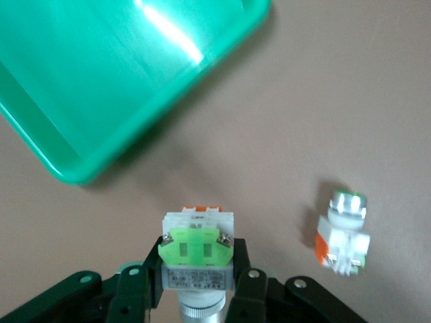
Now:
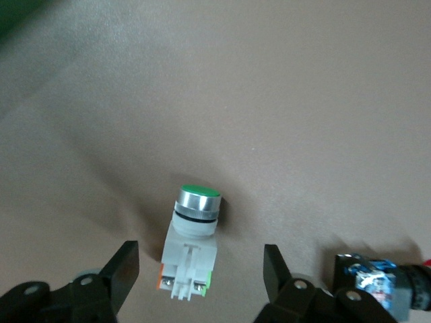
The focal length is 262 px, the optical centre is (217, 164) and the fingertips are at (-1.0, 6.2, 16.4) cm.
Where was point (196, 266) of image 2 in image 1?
[353, 250]
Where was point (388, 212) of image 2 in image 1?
out of view
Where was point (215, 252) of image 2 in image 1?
[368, 240]
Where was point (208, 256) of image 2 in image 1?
[363, 243]
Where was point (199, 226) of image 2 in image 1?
[352, 219]
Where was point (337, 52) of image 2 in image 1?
out of view
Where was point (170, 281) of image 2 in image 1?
[333, 259]
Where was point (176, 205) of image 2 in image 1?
[331, 203]
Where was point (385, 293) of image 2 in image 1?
out of view
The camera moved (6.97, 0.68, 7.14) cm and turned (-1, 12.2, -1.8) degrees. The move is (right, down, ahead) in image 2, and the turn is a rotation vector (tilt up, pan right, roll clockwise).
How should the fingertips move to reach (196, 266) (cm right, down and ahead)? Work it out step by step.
Match in image 1: (353, 250)
Lens distortion: small
Corrected for the turn = (353, 250) rotated by (1, -12.2, 1.8) degrees = (285, 241)
Shift in x = 285 - 196 = 89 px
Pixels from centre = 285 - 217 = 68 px
Depth = (focal length × move right - pixels from centre × move ahead) / shift = (262 × 6.97 - 68 × 7.14) / 89 = (1826.14 - 485.52) / 89 = 1340.62 / 89 = 15.1 cm
Right of the camera = (x - centre x) × depth / focal length = (196 - 217) × 15.1 / 262 = -1.2 cm
Down from the camera = (y - centre y) × depth / focal length = (266 - 164) × 15.1 / 262 = 5.9 cm
Offset = (right, down, depth) - fingertips = (-1.2, 5.9, 15.1) - (-1.0, 6.2, 16.4) = (-0.2, -0.3, -1.3) cm
Would the fingertips close on that exact spot? yes
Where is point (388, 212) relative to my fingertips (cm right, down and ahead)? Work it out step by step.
Match in image 1: out of view, so can't triangulate
Depth by eye ≈ 19.1 cm
Right of the camera ≈ 12.6 cm
Down from the camera ≈ 3.6 cm
Offset = (right, down, depth) - fingertips = (12.6, 3.6, 19.1) - (-1.0, 6.2, 16.4) = (13.6, -2.6, 2.7) cm
Would the fingertips close on that exact spot? no
